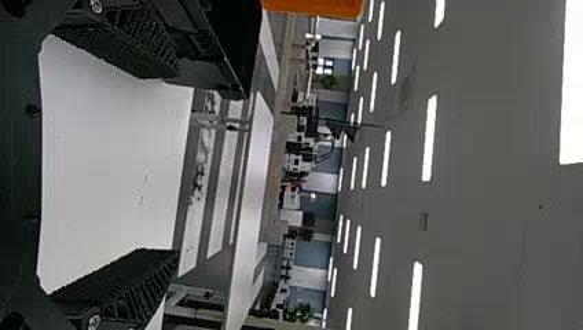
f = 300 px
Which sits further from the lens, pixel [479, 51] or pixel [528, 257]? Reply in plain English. Pixel [479, 51], I'd say.
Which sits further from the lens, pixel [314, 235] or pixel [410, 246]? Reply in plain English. Pixel [314, 235], I'd say.
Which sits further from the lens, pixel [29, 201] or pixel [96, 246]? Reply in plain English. Pixel [96, 246], I'd say.
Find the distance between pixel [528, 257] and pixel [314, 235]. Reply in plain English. It's about 11.88 metres.
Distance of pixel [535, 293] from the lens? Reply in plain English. Estimated at 2.09 metres.
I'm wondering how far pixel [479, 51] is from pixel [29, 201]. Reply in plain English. ~4.16 metres
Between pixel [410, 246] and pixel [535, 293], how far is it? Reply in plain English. About 2.65 metres apart.
